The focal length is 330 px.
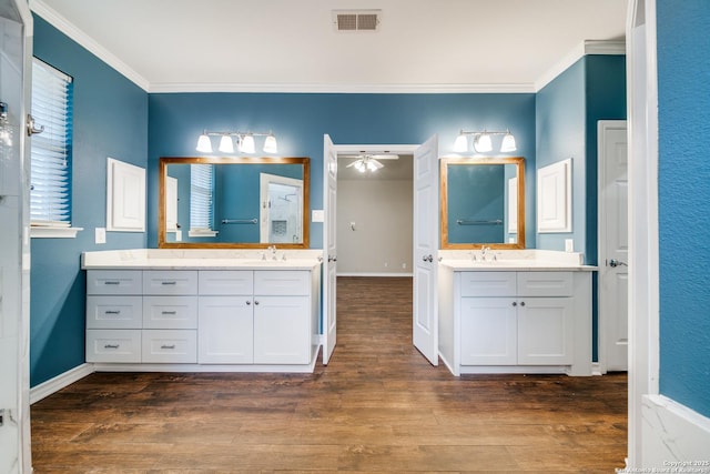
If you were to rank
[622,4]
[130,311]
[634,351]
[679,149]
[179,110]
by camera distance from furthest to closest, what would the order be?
[179,110] → [130,311] → [622,4] → [634,351] → [679,149]

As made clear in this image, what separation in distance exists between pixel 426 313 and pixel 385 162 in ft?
13.8

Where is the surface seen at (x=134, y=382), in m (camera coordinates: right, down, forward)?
(-1.62, 1.07, 2.41)

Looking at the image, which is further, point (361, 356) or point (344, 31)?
point (361, 356)

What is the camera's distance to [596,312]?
2588mm

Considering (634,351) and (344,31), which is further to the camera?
(344,31)

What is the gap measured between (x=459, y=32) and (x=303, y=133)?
158cm

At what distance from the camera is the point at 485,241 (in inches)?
126

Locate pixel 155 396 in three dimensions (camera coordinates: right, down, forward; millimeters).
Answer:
(-1330, 1067, 2189)

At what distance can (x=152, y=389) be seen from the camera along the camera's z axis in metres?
2.30

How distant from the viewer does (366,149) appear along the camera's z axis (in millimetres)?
3221

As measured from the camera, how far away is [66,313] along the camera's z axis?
2.37 meters

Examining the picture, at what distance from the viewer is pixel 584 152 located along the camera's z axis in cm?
259

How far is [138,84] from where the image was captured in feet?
9.93

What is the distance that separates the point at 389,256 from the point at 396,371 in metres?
5.39

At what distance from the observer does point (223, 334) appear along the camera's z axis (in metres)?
2.54

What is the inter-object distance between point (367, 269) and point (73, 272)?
6047 mm

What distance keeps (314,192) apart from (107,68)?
1.96 metres

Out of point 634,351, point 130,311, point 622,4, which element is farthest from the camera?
point 130,311

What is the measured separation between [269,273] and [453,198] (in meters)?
1.91

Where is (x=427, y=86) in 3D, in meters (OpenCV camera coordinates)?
(0.70, -1.46, 3.17)

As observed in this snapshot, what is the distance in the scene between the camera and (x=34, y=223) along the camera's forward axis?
6.95ft
